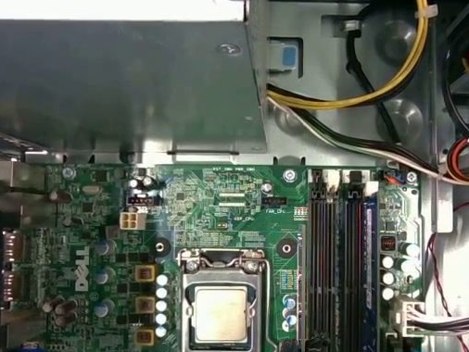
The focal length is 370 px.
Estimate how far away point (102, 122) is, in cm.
16.4
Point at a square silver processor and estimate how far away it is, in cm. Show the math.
Position in the image: (220, 314)
Edges: (220, 286), (220, 343)
Size in pixels = 343 − 286 = 57 px
Real size ≈ 3.3 cm
Depth = focal length × real size / size in pixels = 370 × 3.3 / 57 = 21.4 cm
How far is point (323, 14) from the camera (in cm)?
23.5
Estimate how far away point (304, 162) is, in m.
0.230
